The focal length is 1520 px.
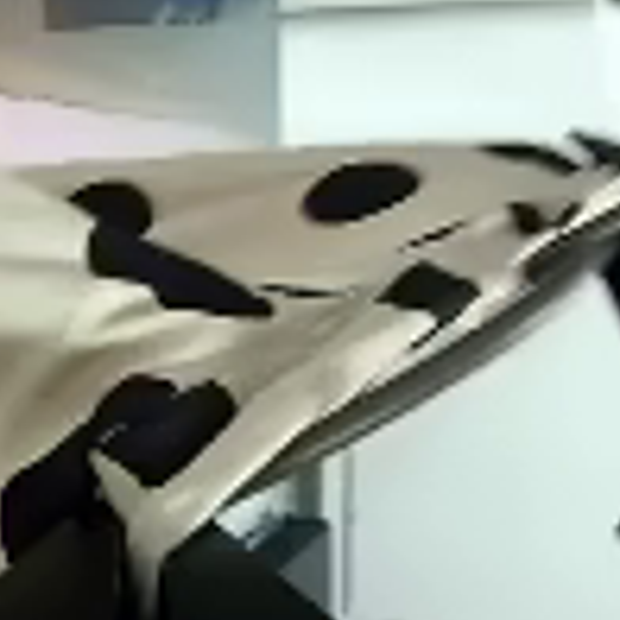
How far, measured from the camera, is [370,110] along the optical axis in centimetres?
257.3

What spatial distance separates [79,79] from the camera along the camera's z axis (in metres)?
0.836

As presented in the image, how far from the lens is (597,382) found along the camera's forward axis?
2494 mm

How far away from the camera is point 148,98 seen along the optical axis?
91.7cm

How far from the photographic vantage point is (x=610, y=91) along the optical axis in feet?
8.201

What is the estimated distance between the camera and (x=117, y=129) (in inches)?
34.53

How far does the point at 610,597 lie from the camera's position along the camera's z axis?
2.543 m

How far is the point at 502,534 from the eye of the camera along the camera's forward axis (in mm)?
2571

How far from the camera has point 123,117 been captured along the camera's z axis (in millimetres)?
881
